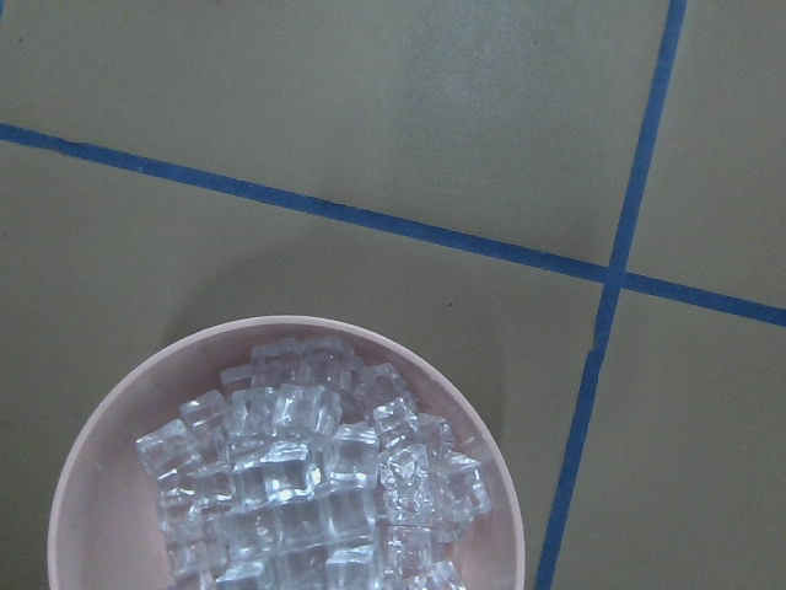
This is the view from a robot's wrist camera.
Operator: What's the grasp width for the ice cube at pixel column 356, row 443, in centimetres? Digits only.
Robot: 2.3
